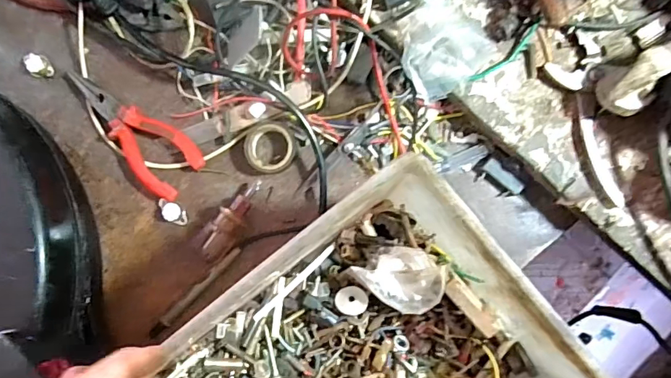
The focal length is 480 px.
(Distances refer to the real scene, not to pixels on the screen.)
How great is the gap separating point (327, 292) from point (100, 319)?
0.19 m

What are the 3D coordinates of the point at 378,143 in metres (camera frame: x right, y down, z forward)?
(0.035, -0.038, 0.420)

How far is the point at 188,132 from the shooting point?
420mm

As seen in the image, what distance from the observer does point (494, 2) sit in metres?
0.40

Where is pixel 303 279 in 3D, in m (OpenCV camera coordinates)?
(-0.024, 0.067, 0.350)

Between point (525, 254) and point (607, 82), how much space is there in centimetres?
14.5

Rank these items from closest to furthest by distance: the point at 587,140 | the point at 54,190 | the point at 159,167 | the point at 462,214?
1. the point at 462,214
2. the point at 54,190
3. the point at 587,140
4. the point at 159,167

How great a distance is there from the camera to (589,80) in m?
0.38

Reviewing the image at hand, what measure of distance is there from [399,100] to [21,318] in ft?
1.08

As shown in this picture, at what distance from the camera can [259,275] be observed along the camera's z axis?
27.5 centimetres

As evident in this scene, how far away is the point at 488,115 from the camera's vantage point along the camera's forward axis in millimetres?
390

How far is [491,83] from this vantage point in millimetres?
393

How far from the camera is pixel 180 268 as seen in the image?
420mm

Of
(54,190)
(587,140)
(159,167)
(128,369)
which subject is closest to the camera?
(128,369)

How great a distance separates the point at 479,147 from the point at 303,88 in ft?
0.50

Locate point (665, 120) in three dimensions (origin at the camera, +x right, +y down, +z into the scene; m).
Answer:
(0.220, -0.045, 0.356)

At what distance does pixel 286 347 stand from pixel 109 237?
20.3 centimetres

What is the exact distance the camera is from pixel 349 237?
356 millimetres

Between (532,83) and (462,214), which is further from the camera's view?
(532,83)

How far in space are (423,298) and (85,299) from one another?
10.29 inches

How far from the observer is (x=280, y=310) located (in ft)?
1.16

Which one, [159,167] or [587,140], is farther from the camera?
[159,167]

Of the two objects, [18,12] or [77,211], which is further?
[18,12]
